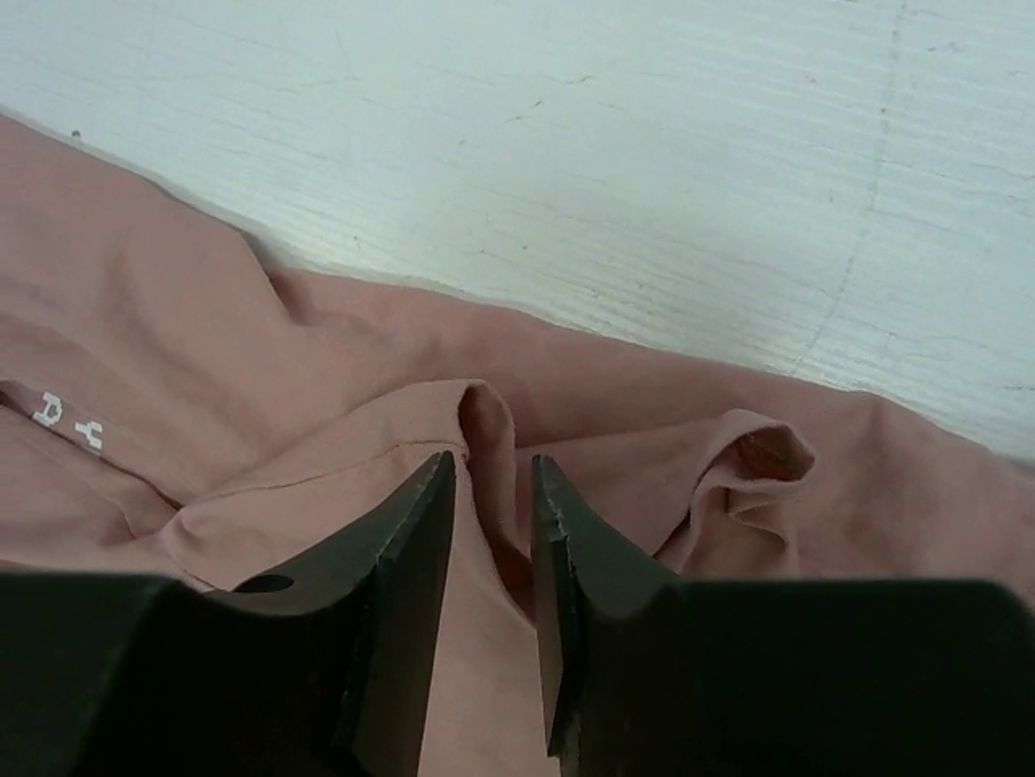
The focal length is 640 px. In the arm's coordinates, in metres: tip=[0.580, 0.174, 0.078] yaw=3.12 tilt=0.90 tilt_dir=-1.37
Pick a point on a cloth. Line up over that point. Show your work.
Cloth: pixel (211, 408)
Going straight down, the gripper lands at: (521, 456)
Gap right in the image ≈ -0.115 m
Gap up in the image ≈ 0.011 m
Image right, in the arm's axes = (cos(yaw), sin(yaw)) = (cos(3.12), sin(3.12)) = (-1.000, 0.022)
Image up, in the arm's axes = (-sin(yaw), cos(yaw)) = (-0.022, -1.000)
Move = gap right × image right + gap up × image up = -0.115 × (-1.000, 0.022) + 0.011 × (-0.022, -1.000) = (0.115, -0.014) m
Goal = tip + move = (0.580, 0.174) + (0.115, -0.014) = (0.695, 0.160) m
Length of the move = √(0.115² + (-0.014)²) = 0.116 m
Lined up to begin with (within 0.02 m)? 0.116 ≥ 0.02, so no
